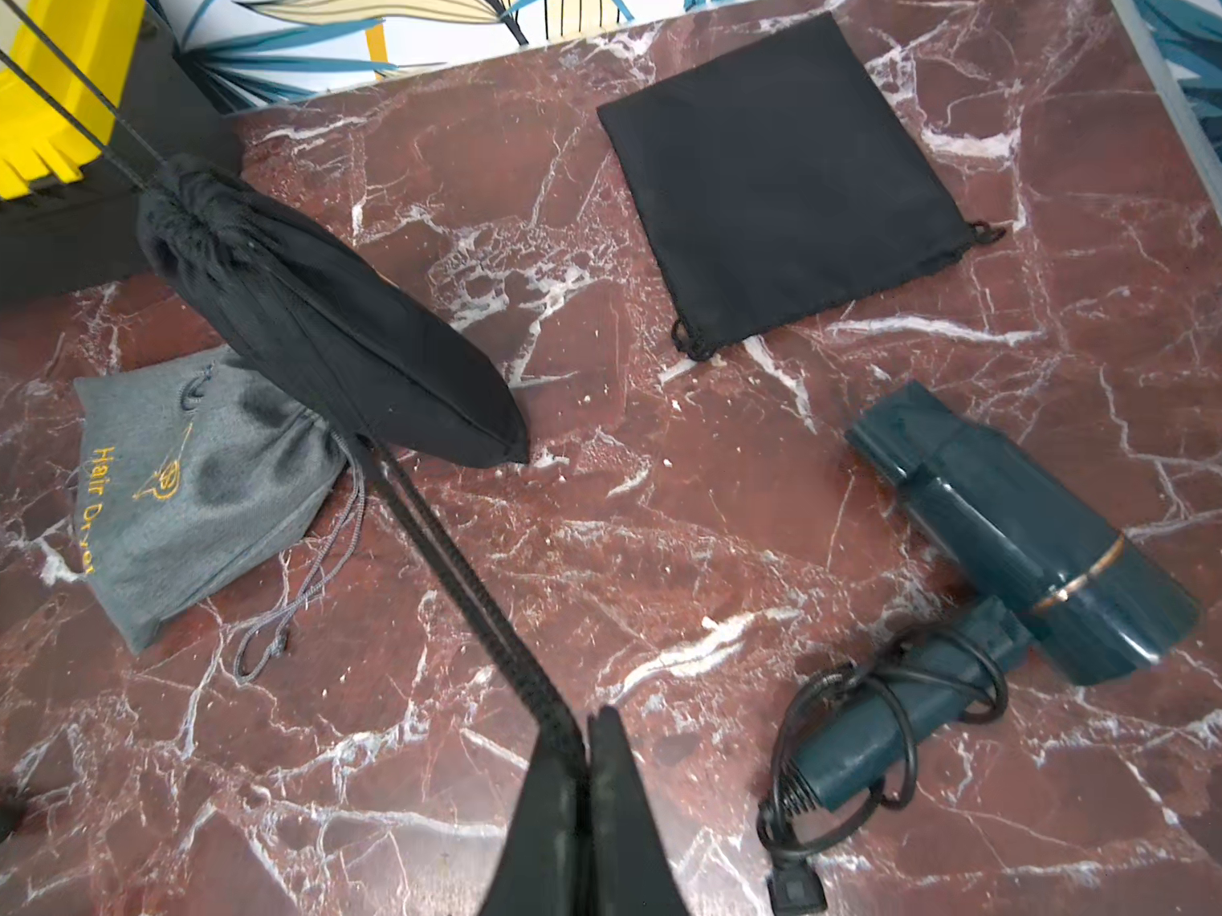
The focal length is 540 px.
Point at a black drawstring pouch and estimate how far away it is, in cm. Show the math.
Pixel: (792, 201)
Endpoints: (647, 233), (907, 132)
Size in pixels = √((907 − 647)² + (233 − 132)²) = 279 px
Physical size ≈ 20.5 cm
Depth = focal length × physical size / size in pixels = 540 × 20.5 / 279 = 39.7 cm
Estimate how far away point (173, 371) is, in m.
0.414
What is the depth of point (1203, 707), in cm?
28.0
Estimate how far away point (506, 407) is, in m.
0.354
